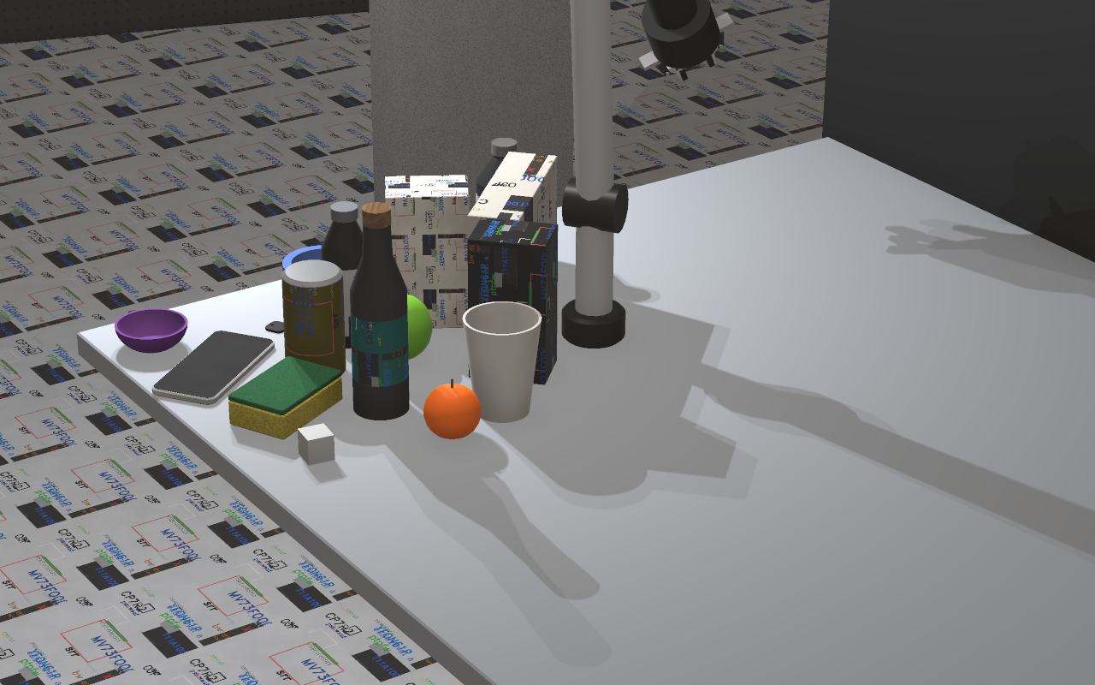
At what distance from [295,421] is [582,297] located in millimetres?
377

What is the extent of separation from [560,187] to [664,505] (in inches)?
74.26

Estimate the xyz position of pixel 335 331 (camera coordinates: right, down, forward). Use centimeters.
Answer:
(-22.9, -1.2, 276.3)

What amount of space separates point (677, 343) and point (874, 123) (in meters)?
0.636

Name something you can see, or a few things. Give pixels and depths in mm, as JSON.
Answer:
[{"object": "bottle", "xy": [379, 323], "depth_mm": 2657}, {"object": "sponge", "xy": [285, 397], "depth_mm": 2676}]

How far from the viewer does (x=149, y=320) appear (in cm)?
288.8

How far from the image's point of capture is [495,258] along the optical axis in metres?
2.730

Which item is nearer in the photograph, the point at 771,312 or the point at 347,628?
the point at 771,312

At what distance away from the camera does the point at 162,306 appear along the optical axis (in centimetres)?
479.3

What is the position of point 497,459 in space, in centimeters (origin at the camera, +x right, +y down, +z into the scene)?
(-5.1, 12.0, 263.1)

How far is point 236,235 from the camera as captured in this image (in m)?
5.095

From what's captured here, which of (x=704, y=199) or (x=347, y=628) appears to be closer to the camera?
(x=704, y=199)

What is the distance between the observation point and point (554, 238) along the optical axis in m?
2.755

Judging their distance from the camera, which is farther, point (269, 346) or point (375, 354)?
point (269, 346)

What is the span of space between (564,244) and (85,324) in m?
1.815

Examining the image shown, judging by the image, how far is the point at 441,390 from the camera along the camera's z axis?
104.43 inches

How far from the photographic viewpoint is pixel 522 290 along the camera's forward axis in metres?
2.740

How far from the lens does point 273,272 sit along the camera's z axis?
4932 mm
